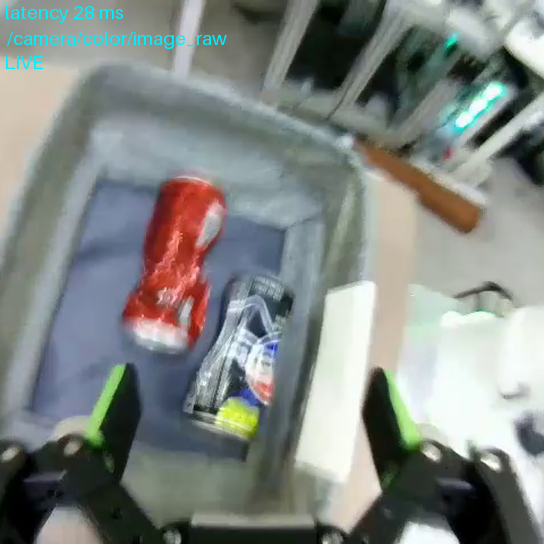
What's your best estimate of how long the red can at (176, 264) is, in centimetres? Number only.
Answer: 12.6
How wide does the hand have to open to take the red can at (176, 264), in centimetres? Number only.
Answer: 4.4
